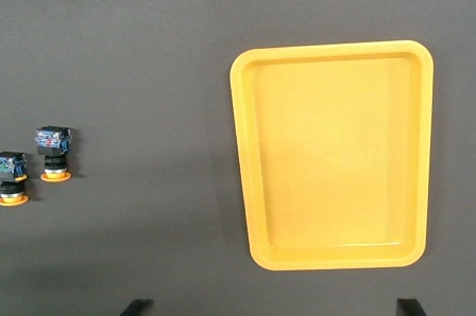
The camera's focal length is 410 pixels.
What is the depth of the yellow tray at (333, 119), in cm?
57.5
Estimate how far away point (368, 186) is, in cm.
61.8
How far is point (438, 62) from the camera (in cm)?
55.5
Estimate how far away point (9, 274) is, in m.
0.707
